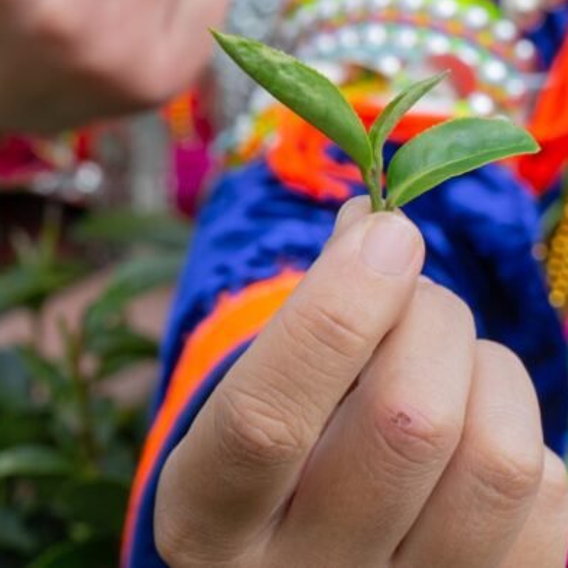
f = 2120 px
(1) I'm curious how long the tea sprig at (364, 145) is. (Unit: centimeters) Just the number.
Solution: 6.8
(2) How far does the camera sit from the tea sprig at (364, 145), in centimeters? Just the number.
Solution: 42.3
